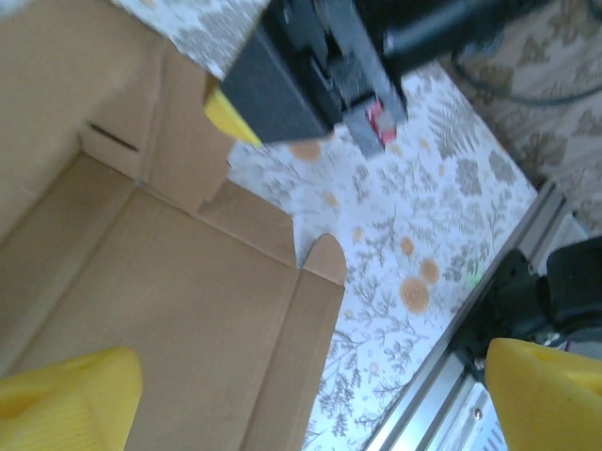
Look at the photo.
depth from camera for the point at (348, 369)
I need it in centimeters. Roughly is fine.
approximately 33 cm

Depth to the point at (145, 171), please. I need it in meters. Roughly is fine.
approximately 0.28 m

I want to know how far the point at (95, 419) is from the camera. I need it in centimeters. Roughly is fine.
approximately 8 cm

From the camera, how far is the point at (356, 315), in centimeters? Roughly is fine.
approximately 36 cm

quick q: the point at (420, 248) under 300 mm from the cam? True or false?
false

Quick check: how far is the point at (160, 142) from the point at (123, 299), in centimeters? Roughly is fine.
approximately 12 cm

